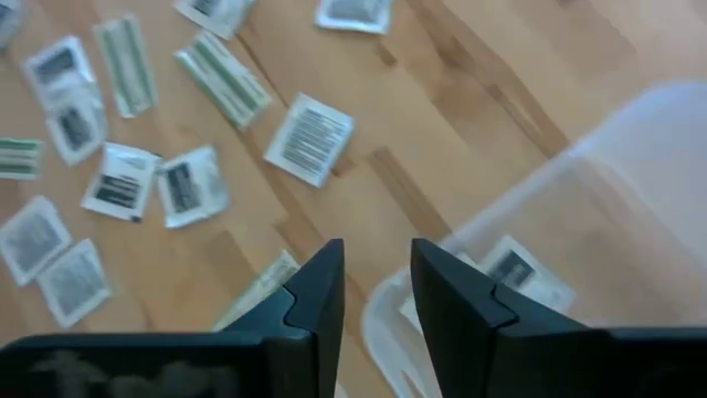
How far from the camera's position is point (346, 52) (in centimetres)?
27.3

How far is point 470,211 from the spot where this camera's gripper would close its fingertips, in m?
0.152

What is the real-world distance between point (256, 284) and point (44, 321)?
176 millimetres

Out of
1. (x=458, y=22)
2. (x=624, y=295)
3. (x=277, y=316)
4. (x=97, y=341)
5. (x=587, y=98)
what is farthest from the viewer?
(x=458, y=22)

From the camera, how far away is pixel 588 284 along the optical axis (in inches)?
8.92

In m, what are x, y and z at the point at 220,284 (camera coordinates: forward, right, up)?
(0.263, -0.096, -0.065)

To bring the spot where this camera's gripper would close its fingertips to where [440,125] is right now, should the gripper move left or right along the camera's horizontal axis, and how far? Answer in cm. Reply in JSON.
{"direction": "right", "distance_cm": 5.2}

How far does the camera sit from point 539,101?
247 mm

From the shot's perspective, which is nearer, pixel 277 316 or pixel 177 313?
pixel 277 316

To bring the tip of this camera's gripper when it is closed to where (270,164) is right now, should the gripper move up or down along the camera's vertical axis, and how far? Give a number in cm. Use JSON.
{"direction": "up", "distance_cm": 4.2}

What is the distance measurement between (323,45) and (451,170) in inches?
5.36

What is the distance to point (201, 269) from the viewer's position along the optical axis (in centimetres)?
26.6

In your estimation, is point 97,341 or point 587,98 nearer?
point 97,341

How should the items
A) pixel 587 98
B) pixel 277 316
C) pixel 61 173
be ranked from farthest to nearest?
pixel 61 173
pixel 587 98
pixel 277 316

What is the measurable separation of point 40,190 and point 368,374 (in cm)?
30.1

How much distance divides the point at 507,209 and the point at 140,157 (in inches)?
10.97

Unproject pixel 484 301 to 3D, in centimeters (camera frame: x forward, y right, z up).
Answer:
(6.8, 2.5, -2.0)

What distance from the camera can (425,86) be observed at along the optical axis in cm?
26.0

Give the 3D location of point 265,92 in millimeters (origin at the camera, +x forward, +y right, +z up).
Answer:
(277, -66, 80)

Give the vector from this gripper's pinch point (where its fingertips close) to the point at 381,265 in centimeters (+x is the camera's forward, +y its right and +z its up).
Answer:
(13.9, 1.0, -3.0)

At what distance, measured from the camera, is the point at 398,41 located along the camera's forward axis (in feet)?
0.879

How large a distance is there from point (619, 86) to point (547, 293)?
0.148 metres

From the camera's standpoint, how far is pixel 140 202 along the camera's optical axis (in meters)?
0.280

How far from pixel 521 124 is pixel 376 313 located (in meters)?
0.163

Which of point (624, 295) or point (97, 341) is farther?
point (624, 295)

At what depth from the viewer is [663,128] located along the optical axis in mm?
233

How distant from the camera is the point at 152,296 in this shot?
269 millimetres
